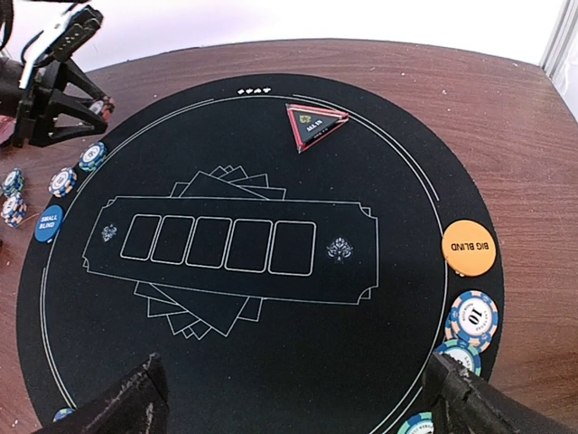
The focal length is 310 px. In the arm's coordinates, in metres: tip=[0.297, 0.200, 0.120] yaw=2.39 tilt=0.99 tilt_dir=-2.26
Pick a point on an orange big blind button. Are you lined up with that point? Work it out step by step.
Orange big blind button: pixel (468, 246)
Where the gripper would land, going straight down: (316, 385)
Gap right in the picture ≈ 0.127 m
Gap up in the picture ≈ 0.091 m
Picture right, in the arm's axes = (cos(yaw), sin(yaw)) = (cos(2.39), sin(2.39)) = (-0.731, 0.683)
Picture up, in the arm's axes = (-sin(yaw), cos(yaw)) = (-0.683, -0.731)
Move = gap right × picture right + gap up × picture up = 0.127 × (-0.731, 0.683) + 0.091 × (-0.683, -0.731) = (-0.155, 0.020) m
Goal = tip + move = (0.297, 0.200) + (-0.155, 0.020) = (0.142, 0.220) m
Length of the move = √((-0.155)² + 0.020²) = 0.156 m
Lined up (within 0.02 m)? 0.156 ≥ 0.02, so no
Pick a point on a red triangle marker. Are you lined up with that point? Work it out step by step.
Red triangle marker: pixel (312, 122)
Where the gripper would land, going straight down: (316, 385)
Gap right in the picture ≈ 0.008 m
Gap up in the picture ≈ 0.237 m
Picture right, in the arm's axes = (cos(yaw), sin(yaw)) = (cos(2.39), sin(2.39)) = (-0.731, 0.683)
Picture up, in the arm's axes = (-sin(yaw), cos(yaw)) = (-0.683, -0.731)
Move = gap right × picture right + gap up × picture up = 0.008 × (-0.731, 0.683) + 0.237 × (-0.683, -0.731) = (-0.168, -0.168) m
Goal = tip + move = (0.297, 0.200) + (-0.168, -0.168) = (0.129, 0.032) m
Length of the move = √((-0.168)² + (-0.168)²) = 0.238 m
Lined up (within 0.02 m)? 0.238 ≥ 0.02, so no
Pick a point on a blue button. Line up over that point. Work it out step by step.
Blue button: pixel (49, 223)
Where the gripper would land, going straight down: (316, 385)
Gap right in the picture ≈ -0.298 m
Gap up in the picture ≈ 0.142 m
Picture right, in the arm's axes = (cos(yaw), sin(yaw)) = (cos(2.39), sin(2.39)) = (-0.731, 0.683)
Picture up, in the arm's axes = (-sin(yaw), cos(yaw)) = (-0.683, -0.731)
Move = gap right × picture right + gap up × picture up = -0.298 × (-0.731, 0.683) + 0.142 × (-0.683, -0.731) = (0.121, -0.307) m
Goal = tip + move = (0.297, 0.200) + (0.121, -0.307) = (0.418, -0.107) m
Length of the move = √(0.121² + (-0.307)²) = 0.330 m
Lined up to begin with (within 0.02 m)? 0.330 ≥ 0.02, so no
